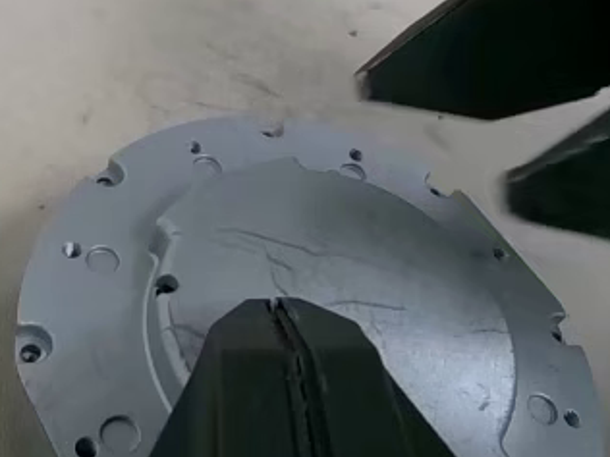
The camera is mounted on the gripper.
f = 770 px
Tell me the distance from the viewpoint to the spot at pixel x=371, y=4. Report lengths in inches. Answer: Roughly 9.1in.
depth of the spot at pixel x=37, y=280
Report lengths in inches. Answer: Roughly 4.2in.
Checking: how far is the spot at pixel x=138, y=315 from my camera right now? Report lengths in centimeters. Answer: Roughly 10.8cm.
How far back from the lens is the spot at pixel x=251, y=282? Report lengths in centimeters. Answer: Roughly 11.8cm.
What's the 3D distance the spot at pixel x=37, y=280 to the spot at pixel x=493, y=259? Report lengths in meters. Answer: Roughly 0.078m.
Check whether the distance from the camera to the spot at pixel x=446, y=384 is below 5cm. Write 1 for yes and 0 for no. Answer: 0
